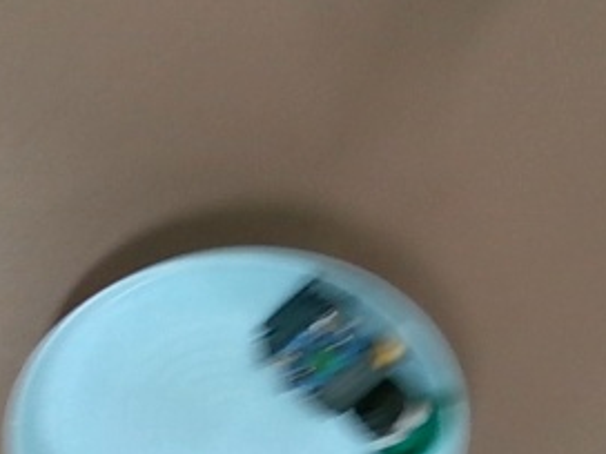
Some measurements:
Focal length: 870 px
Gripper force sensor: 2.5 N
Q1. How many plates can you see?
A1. Just one

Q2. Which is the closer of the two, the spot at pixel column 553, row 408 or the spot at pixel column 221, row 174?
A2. Closer: the spot at pixel column 221, row 174

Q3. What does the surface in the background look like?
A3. It's a plain brown surface with no obvious pattern.

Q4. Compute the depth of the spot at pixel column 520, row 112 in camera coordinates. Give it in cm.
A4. Maybe 32.8 cm.

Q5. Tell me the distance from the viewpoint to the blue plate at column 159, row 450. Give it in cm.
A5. Approximately 36.7 cm.

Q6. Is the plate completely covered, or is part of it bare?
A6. Much of the plate is bare, with a blurry dark and colourful item or items towards its right side.

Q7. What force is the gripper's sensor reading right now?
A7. 2.5 N

